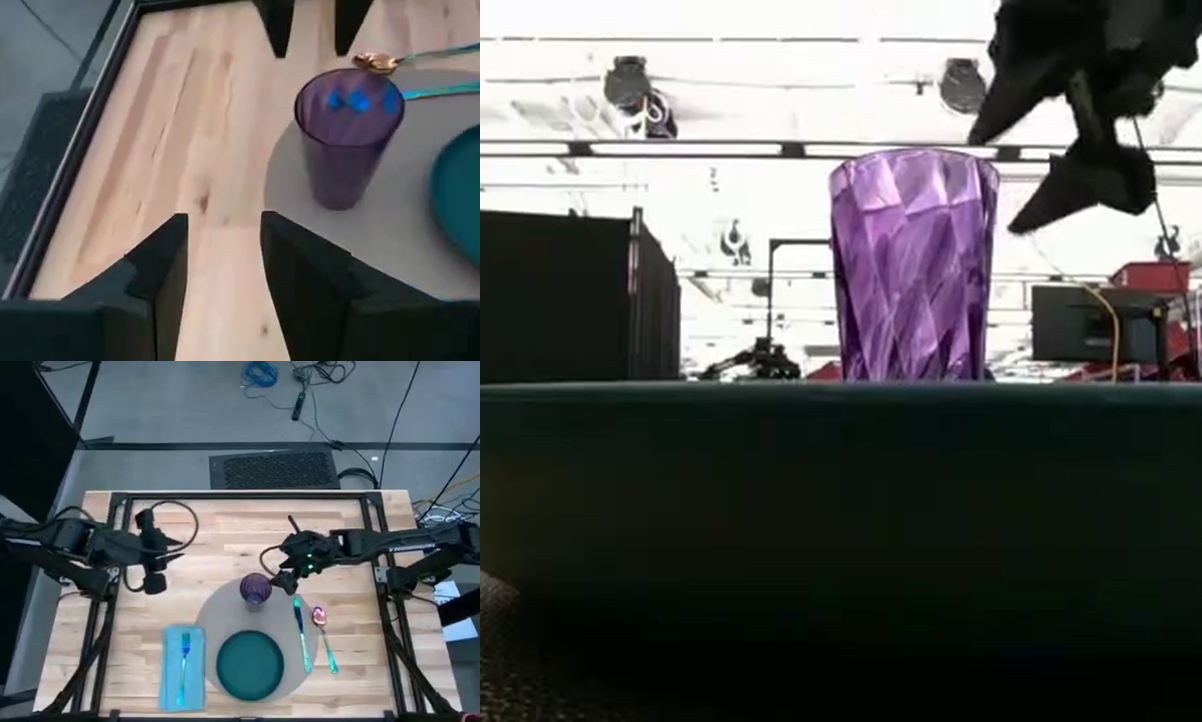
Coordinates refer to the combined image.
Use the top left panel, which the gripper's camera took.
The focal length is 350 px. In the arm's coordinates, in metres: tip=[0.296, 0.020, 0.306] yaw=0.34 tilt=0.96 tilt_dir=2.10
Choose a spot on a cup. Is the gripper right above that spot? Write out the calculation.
Cup: at (347, 134)
Going straight down, the gripper lands at: (281, 351)
Offset right in the image ≈ 0.092 m
Offset up in the image ≈ 0.169 m
Image right, in the arm's axes = (cos(yaw), sin(yaw)) = (cos(0.34), sin(0.34)) = (0.943, 0.333)
Image up, in the arm's axes = (-sin(yaw), cos(yaw)) = (-0.333, 0.943)
Move = offset right · image right + offset up · image up = 0.092 · (0.943, 0.333) + 0.169 · (-0.333, 0.943) = (0.030, 0.190) m
New position = tip + move = (0.296, 0.020) + (0.030, 0.190) = (0.326, 0.210) m
Distance to move = √(0.030² + 0.190²) = 0.192 m
Lined up (within 0.02 m)? 0.192 ≥ 0.02, so no
